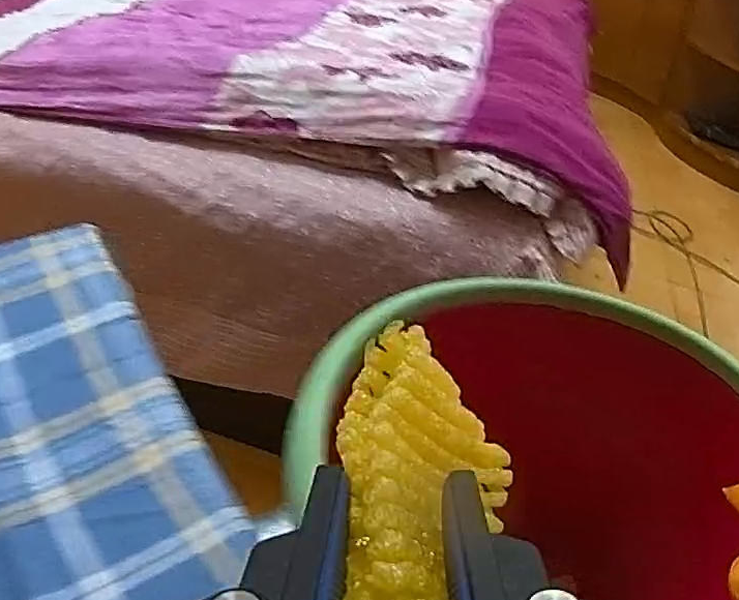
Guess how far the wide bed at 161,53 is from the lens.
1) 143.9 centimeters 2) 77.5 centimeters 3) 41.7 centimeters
2
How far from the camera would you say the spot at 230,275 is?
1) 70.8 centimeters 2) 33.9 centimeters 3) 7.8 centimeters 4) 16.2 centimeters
1
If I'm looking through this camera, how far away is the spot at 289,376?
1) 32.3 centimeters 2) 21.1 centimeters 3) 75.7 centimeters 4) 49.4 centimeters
3
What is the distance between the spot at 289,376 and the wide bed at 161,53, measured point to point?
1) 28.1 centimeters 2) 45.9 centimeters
2
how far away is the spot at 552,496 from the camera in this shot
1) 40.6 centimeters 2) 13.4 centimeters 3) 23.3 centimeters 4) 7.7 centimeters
1
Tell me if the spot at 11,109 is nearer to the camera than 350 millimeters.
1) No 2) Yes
1
